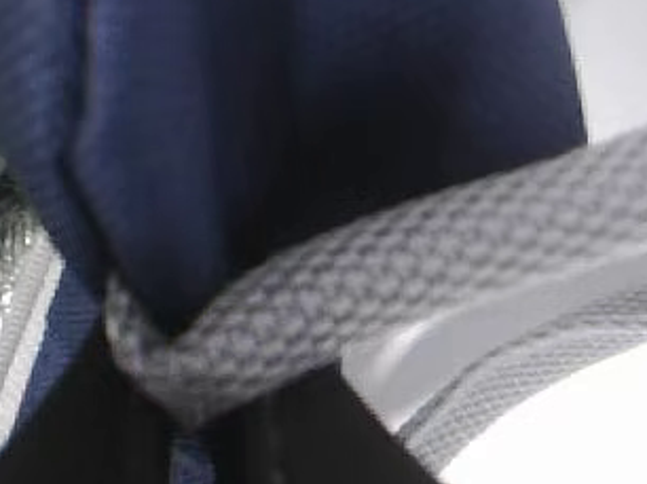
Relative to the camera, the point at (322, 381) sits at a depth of 9.2cm.
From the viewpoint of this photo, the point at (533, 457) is 21.7cm away.
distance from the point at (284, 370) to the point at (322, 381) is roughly 0.3cm
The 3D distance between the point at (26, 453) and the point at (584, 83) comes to 14.0cm.
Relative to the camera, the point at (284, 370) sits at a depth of 9.3cm.
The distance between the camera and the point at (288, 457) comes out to 8.1cm.
